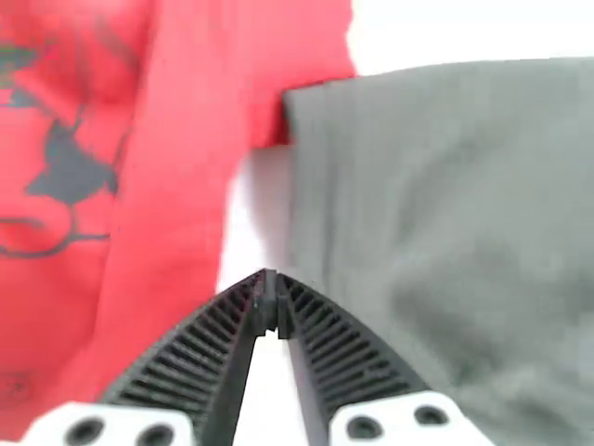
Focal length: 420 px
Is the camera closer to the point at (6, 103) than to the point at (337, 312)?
no

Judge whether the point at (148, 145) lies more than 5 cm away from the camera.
yes

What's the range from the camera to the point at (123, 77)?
13.8 cm

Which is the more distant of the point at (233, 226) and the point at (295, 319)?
the point at (233, 226)

